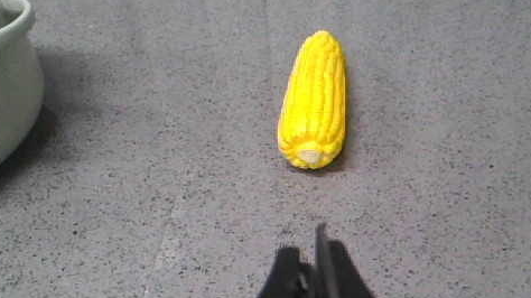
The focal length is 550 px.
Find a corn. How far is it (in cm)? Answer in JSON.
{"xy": [311, 123], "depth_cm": 40.4}
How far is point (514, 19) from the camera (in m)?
0.609
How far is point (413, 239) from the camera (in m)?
0.371
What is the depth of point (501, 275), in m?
0.348
